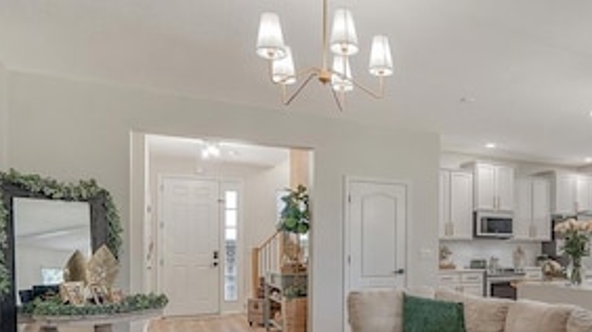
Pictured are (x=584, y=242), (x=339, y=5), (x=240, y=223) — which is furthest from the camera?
(x=240, y=223)

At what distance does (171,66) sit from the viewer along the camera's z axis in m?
4.59

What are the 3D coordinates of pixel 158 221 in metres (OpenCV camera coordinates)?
(-1.89, 0.91, 8.38)

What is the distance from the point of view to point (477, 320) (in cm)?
301

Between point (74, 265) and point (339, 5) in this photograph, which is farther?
point (74, 265)

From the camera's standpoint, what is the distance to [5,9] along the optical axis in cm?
390

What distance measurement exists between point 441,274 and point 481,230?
975mm

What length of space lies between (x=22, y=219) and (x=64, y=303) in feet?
3.03

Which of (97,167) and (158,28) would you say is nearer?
(158,28)

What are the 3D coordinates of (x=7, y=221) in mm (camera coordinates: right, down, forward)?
(-2000, 473, 4452)

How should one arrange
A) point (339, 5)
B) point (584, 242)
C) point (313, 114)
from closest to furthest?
point (339, 5), point (584, 242), point (313, 114)

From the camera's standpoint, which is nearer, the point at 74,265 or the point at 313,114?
the point at 74,265

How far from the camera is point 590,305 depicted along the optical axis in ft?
11.1

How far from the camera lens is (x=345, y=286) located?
5518 millimetres

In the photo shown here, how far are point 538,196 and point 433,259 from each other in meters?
2.64

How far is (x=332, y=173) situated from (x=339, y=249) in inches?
32.6

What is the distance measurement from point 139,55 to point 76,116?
1.04m

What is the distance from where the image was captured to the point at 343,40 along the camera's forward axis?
8.05ft

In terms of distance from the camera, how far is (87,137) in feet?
16.8

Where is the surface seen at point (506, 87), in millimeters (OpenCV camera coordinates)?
(1899, -723, 4309)

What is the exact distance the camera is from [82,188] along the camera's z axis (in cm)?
484

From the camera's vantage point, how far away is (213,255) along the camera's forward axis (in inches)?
333

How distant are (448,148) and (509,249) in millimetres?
1940
